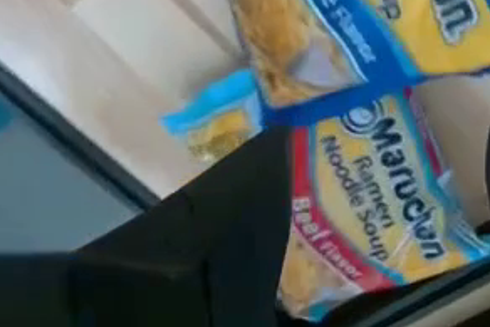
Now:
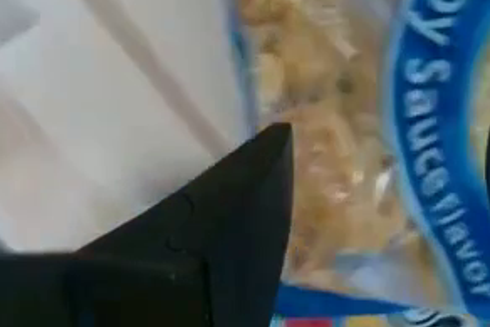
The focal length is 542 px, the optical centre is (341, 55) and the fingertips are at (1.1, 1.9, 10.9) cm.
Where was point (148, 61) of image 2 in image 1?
out of view
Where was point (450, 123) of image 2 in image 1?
out of view
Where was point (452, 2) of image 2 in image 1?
out of view
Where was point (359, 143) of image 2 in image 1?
out of view
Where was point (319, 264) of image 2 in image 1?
[283, 77]
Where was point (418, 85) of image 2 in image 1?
out of view
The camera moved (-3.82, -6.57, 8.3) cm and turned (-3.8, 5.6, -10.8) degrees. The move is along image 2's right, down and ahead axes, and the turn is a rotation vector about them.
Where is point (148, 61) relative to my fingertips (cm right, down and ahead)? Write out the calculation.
Same point in image 1: out of view, so can't triangulate
Depth ≈ 15.4 cm
Right of the camera = (x - centre x) × depth / focal length = (148 - 341) × 15.4 / 542 = -5.5 cm
Down from the camera = (y - centre y) × depth / focal length = (61 - 55) × 15.4 / 542 = 0.2 cm
From the fingertips = (right, down, depth) - fingertips = (-5.5, 0.2, 15.4) - (1.1, 1.9, 10.9) = (-6.6, -1.7, 4.5) cm
Between the fingers? no
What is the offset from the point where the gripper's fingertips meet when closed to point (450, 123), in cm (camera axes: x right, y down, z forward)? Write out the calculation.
Same point in image 1: out of view, so can't triangulate
Depth ≈ 10.7 cm
Right of the camera = (x - centre x) × depth / focal length = (450 - 341) × 10.7 / 542 = 2.2 cm
Down from the camera = (y - centre y) × depth / focal length = (123 - 55) × 10.7 / 542 = 1.3 cm
From the fingertips = (right, down, depth) - fingertips = (2.2, 1.3, 10.7) - (1.1, 1.9, 10.9) = (1.1, -0.6, -0.2) cm
Between the fingers? yes
